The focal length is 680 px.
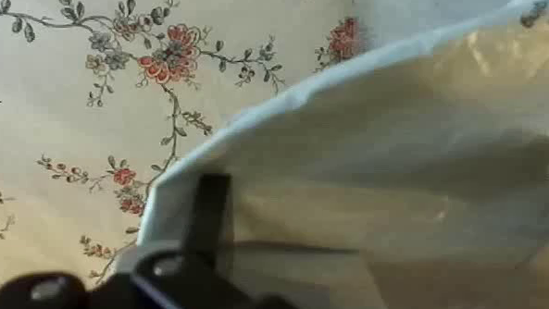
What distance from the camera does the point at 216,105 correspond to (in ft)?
1.471

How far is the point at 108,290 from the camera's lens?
0.387 ft

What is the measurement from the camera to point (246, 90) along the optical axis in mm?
443

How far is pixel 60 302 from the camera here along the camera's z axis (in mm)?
106

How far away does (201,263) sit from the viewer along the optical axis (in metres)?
0.118

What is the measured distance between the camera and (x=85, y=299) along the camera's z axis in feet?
0.367

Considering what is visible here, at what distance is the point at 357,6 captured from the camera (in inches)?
16.72
